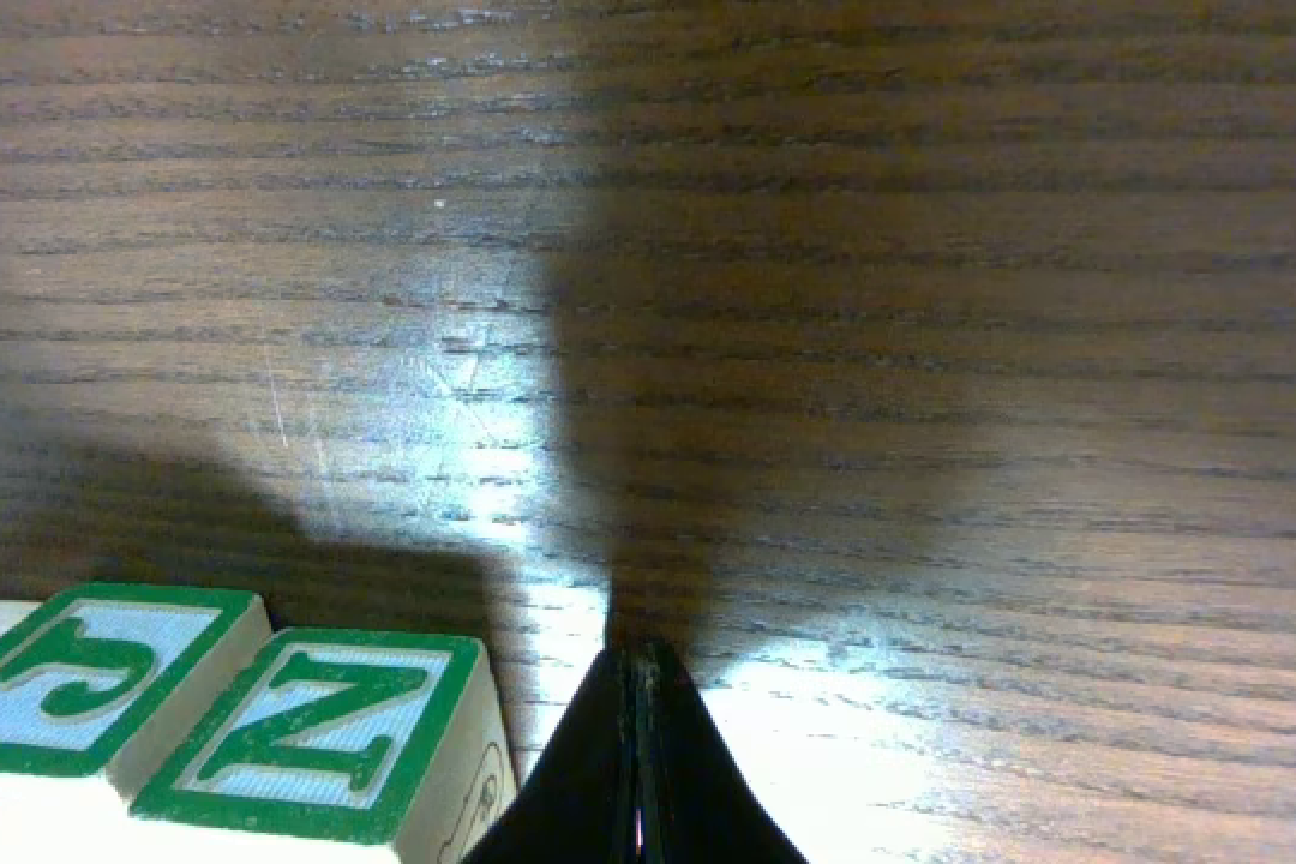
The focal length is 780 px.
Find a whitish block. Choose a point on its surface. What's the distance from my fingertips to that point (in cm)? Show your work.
Where the fingertips would meet: pixel (627, 714), depth ≈ 9.5 cm
Whitish block: pixel (339, 766), depth ≈ 7.9 cm
Ahead = object depth − fingertip depth = 7.9 − 9.5 = -1.6 cm
Right of the fingertips ≈ -2.9 cm
Down from the fingertips ≈ 0.0 cm
Total distance = √(ahead² + right² + down²) = √((-1.6)² + (-2.9)² + 0.0²) = 3.3 cm
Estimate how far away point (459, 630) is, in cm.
9.6
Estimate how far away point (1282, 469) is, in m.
0.072
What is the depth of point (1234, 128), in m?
0.061
